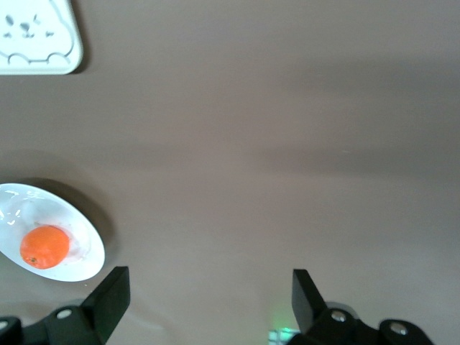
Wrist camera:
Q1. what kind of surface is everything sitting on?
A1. It's a plain, smooth grey-beige surface with some soft shadows and reflections.

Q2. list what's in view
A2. An orange in a shiny white dish, part of a white rounded item with a cartoon face, two black gripper fingers, and a small green glow at the bottom edge.

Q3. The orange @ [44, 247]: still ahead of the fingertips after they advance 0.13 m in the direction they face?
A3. yes

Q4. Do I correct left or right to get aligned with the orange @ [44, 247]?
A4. left

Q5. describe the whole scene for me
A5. The view looks down on a mostly empty grey-beige surface, with a white oval dish holding an orange at the left. A white rounded item with a cartoon animal face is cut off at the top left corner. Two black gripper fingers reach in from the bottom, with a greenish glow beside the right one.

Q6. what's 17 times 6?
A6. 102

